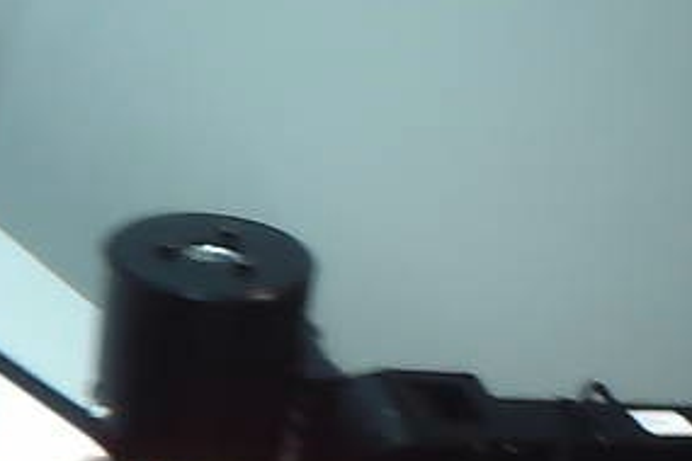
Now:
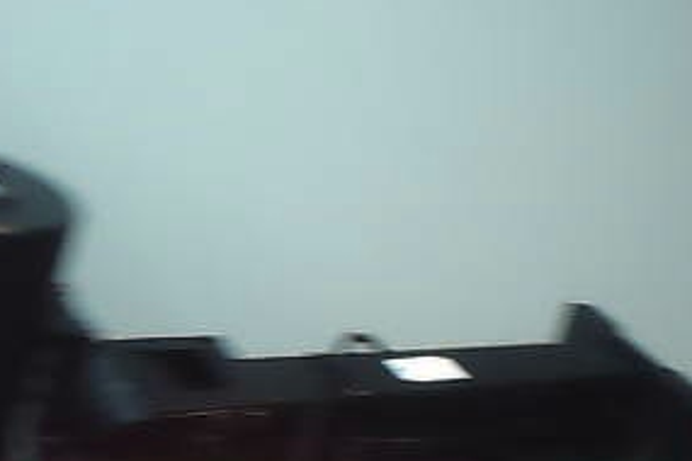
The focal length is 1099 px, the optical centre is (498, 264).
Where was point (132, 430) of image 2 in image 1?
moved
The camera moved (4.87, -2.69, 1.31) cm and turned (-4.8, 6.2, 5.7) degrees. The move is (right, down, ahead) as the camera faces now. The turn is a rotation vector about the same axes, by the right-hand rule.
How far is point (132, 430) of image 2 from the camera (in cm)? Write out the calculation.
Same point in image 1: it moved, so can't triangulate
Depth ≈ 33.8 cm
